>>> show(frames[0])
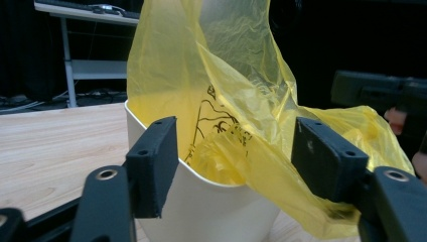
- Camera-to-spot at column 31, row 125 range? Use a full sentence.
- Measured from the camera, the spot at column 31, row 125 is 0.388 m away.
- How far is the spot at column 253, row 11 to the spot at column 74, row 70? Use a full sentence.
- Measured in 3D, the distance from the spot at column 253, row 11 to the spot at column 74, row 70 is 1.781 m.
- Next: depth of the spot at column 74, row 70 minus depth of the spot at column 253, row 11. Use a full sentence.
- The extra depth of the spot at column 74, row 70 over the spot at column 253, row 11 is 1.407 m.
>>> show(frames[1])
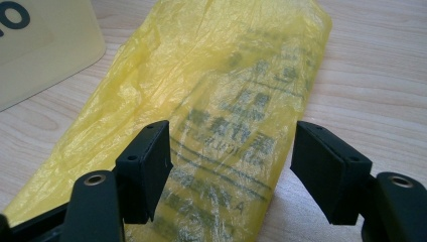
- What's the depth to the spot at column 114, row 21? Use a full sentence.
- As far as I can tell, the spot at column 114, row 21 is 0.215 m from the camera.
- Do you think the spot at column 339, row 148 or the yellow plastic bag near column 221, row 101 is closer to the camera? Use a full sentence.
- Between the yellow plastic bag near column 221, row 101 and the spot at column 339, row 148, the nearer to the camera turns out to be the spot at column 339, row 148.
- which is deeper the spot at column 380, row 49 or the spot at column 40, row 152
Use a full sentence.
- Depth comparison of the spot at column 380, row 49 and the spot at column 40, row 152: the farther is the spot at column 380, row 49.
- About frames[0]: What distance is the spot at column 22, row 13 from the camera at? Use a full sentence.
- Measured from the camera, the spot at column 22, row 13 is 1.420 m away.
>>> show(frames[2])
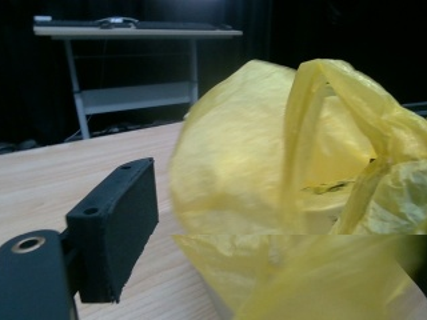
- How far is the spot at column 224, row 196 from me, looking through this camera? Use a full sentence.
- The camera sees the spot at column 224, row 196 at a depth of 0.139 m.
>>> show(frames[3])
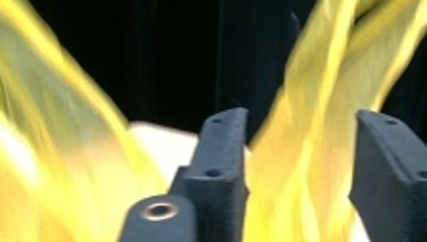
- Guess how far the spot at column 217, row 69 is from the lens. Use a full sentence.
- Along the camera's viewing axis, the spot at column 217, row 69 is 1.574 m out.
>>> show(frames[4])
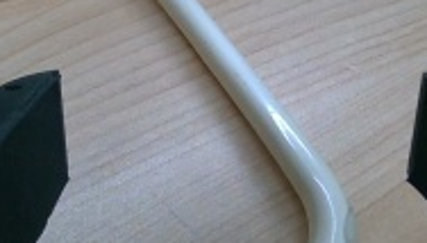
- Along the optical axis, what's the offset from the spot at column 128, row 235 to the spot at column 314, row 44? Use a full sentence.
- The spot at column 314, row 44 is farther from the camera than the spot at column 128, row 235 by 0.049 m.
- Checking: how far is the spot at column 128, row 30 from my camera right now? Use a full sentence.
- Looking through the camera, the spot at column 128, row 30 is about 0.179 m away.
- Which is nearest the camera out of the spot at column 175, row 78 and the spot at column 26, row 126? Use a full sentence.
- Depth-wise, of the spot at column 175, row 78 and the spot at column 26, row 126, the nearer is the spot at column 26, row 126.
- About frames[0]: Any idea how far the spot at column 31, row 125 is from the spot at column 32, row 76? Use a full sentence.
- A straight line from the spot at column 31, row 125 to the spot at column 32, row 76 would be 1.597 m long.
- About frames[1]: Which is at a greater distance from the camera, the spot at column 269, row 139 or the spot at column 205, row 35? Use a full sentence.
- Between the spot at column 269, row 139 and the spot at column 205, row 35, the one lying at greater depth is the spot at column 205, row 35.
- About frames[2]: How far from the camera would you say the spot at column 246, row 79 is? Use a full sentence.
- The spot at column 246, row 79 appears at a camera distance of 0.197 m.
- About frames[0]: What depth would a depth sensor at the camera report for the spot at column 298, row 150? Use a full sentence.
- From where the picture was taken, the spot at column 298, row 150 is about 0.096 m away.
